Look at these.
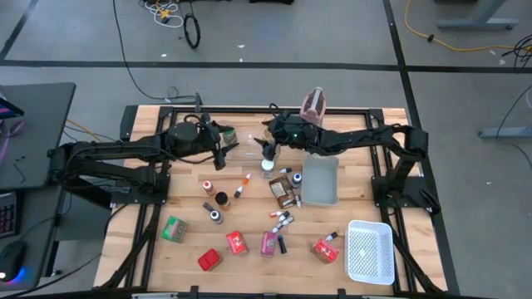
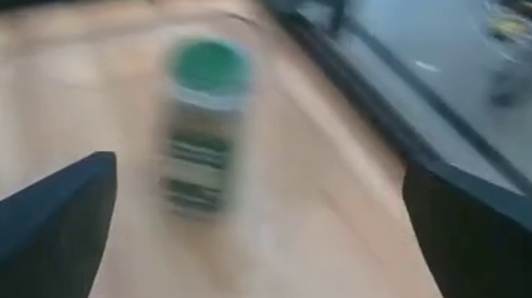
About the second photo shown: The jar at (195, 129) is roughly 3.6 cm across.
